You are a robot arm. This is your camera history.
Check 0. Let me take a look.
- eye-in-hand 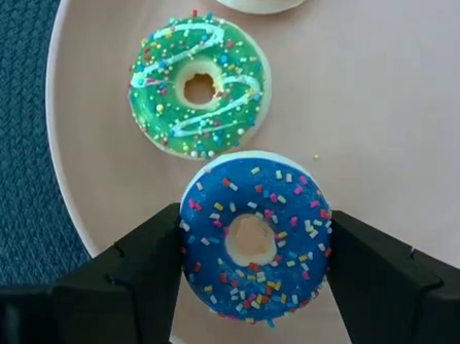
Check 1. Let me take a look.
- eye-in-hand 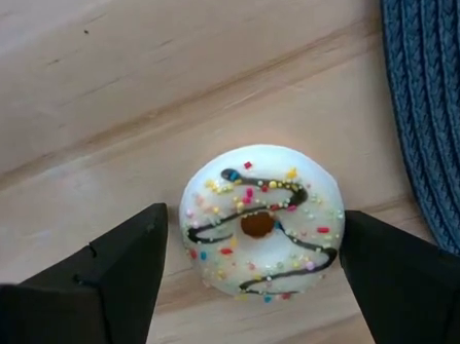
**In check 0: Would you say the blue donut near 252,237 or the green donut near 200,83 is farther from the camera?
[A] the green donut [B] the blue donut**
A

